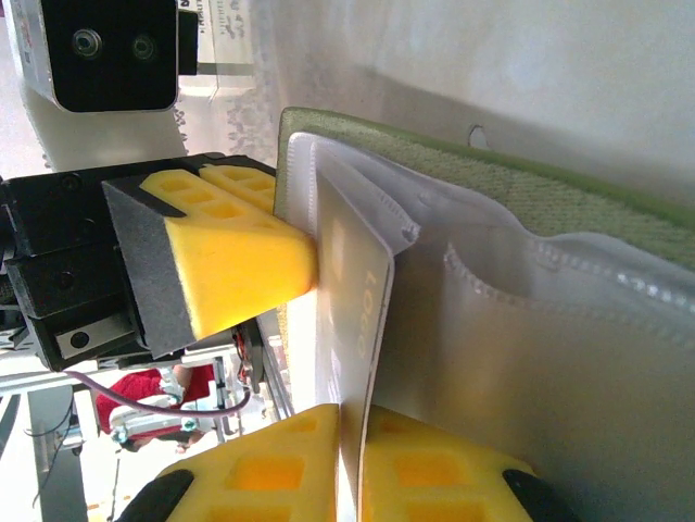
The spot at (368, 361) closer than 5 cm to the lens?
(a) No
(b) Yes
a
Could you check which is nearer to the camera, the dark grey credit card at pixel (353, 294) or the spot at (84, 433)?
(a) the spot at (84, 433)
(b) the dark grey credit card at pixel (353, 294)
b
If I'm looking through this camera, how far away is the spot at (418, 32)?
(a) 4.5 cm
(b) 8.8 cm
b
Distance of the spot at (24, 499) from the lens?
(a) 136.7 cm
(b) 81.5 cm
b
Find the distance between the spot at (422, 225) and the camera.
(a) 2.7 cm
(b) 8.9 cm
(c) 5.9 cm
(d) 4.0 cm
b
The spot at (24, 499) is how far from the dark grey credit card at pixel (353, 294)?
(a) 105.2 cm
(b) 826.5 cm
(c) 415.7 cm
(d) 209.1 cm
a
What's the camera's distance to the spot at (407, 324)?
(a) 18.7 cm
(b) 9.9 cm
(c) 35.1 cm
b
